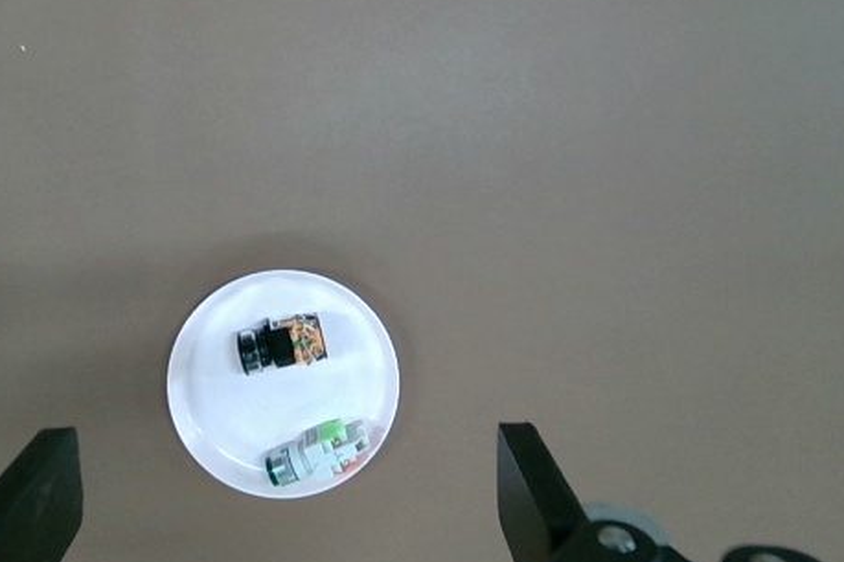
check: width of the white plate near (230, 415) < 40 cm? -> yep
